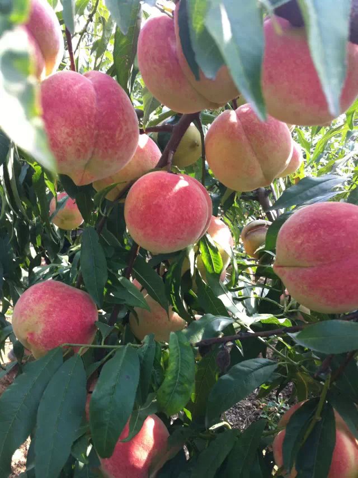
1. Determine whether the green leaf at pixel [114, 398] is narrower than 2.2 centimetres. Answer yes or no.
No
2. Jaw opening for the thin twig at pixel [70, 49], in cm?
Around 0.4 centimetres
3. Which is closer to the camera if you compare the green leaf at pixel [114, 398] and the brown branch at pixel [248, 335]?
The green leaf
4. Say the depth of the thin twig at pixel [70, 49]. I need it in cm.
Around 57.7 centimetres
